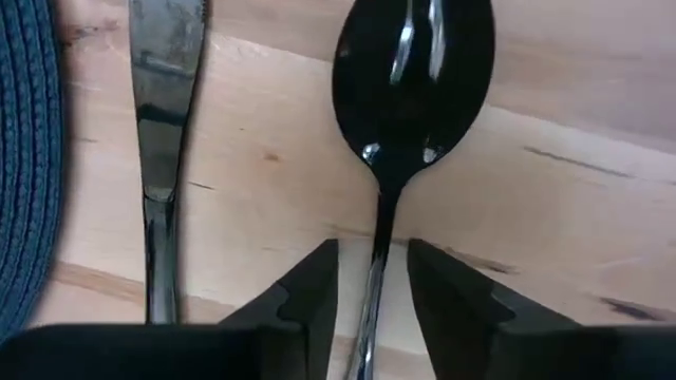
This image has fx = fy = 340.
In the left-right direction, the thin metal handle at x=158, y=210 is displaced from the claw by 7 cm to the left.
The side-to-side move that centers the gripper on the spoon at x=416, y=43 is 1 cm to the right.
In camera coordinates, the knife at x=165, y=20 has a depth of 10 cm.
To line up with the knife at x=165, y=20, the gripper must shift left.
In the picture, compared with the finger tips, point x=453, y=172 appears higher.
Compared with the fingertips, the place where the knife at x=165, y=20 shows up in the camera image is higher.
